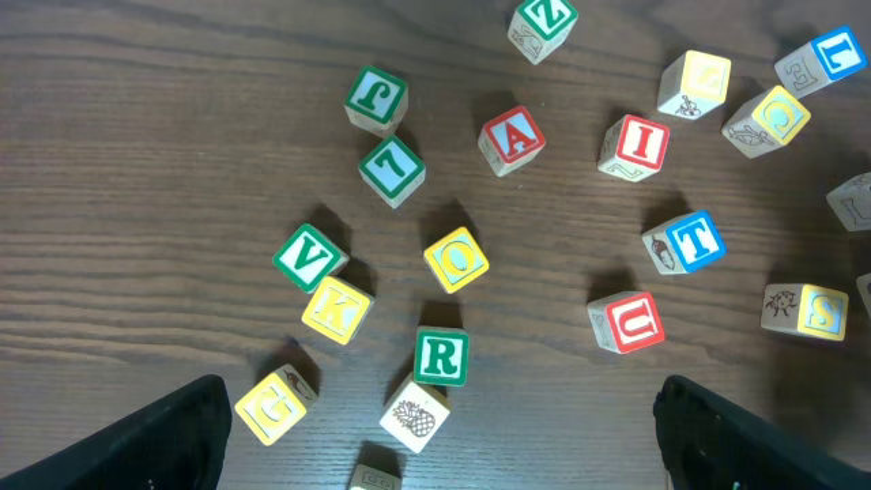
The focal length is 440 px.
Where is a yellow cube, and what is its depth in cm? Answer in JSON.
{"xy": [455, 257], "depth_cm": 25.9}
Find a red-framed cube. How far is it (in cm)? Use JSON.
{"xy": [512, 142], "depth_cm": 26.8}
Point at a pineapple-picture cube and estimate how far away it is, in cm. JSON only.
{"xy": [418, 407], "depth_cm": 25.0}
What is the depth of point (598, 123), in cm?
30.3
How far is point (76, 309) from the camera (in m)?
0.27
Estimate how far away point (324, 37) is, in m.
0.30
